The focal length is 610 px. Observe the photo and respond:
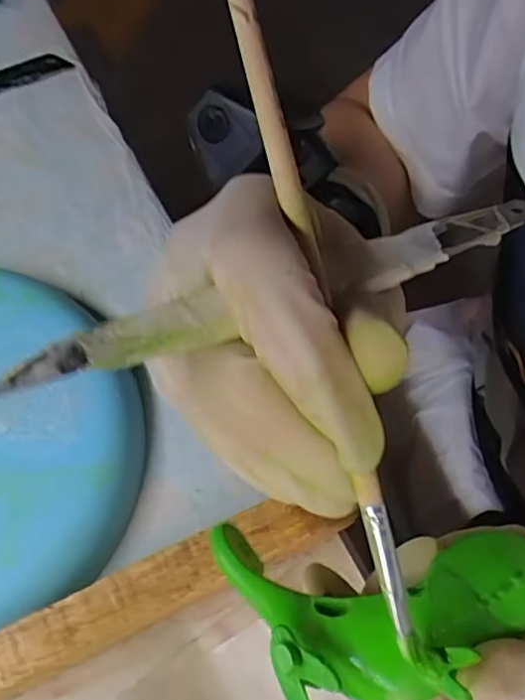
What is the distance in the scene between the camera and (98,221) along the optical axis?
337 millimetres

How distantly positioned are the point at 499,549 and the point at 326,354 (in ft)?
0.323

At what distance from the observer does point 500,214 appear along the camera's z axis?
178 mm

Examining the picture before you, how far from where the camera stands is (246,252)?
0.398 ft

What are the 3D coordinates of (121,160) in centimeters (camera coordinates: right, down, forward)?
(-7.7, -10.2, 35.2)

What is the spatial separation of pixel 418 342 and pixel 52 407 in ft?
0.922

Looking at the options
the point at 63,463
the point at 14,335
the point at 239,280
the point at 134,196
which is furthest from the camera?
the point at 134,196

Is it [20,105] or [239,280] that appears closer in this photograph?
[239,280]

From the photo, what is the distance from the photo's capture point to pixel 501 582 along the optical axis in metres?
0.164

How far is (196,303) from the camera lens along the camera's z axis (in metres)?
0.135

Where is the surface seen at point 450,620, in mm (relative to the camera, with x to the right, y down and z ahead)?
(52, 75, 158)

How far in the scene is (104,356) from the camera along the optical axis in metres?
0.121

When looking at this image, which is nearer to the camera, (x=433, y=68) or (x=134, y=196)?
(x=433, y=68)

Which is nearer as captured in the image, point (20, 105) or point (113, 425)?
point (113, 425)

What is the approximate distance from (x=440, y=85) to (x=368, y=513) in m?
0.222

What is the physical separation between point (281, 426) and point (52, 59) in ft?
1.088

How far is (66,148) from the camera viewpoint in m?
0.359

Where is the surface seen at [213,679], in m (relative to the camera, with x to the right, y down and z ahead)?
(-0.019, 0.130, 0.225)

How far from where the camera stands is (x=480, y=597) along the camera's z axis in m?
0.164

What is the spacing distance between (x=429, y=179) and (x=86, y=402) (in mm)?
192

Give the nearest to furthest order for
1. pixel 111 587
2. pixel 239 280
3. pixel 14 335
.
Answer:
pixel 239 280 → pixel 111 587 → pixel 14 335

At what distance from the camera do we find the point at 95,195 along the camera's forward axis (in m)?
0.344

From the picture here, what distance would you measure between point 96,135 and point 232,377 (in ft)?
0.906
